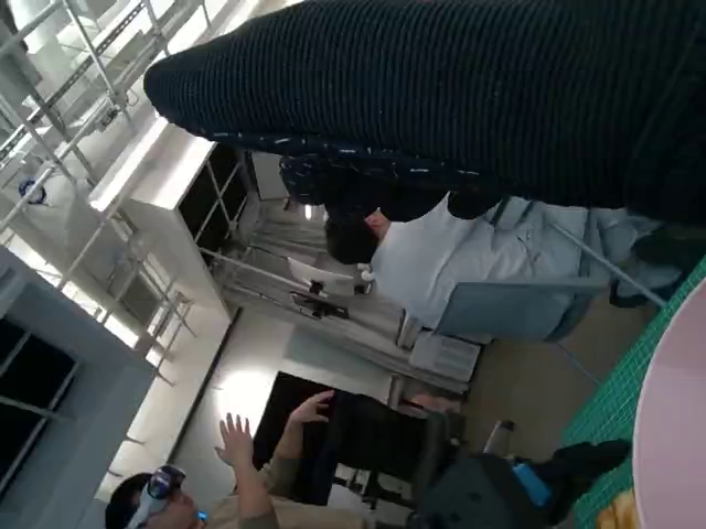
Taking depth into account, what's the distance between the person near 248,485 and pixel 677,464? Use a full sentence.
The Euclidean distance from the person near 248,485 to pixel 677,464 measures 95.6 cm.
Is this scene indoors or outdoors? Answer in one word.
Indoors
How far does the camera sit from pixel 643,107? Use a full sentence.
By my estimate, pixel 643,107 is 6.6 cm from the camera.
When you look at this photo, can you tell me which of the two, pixel 677,464 or pixel 626,33, is positioned farther away from the camera that took it? Use a full sentence.
Out of pixel 677,464 and pixel 626,33, the one further from the camera is pixel 677,464.
Is the person near 248,485 less than 200 cm out from the lens? Answer yes or no.
Yes
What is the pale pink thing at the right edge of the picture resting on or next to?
It is by a green surface marked with a grid.
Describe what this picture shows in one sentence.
A sideways view of an indoor workspace shows a person seen from behind on a chair, another person wearing a headset with both hands raised, and a large dark ribbed object across the top.
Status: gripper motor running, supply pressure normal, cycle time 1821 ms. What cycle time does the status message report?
1821 ms
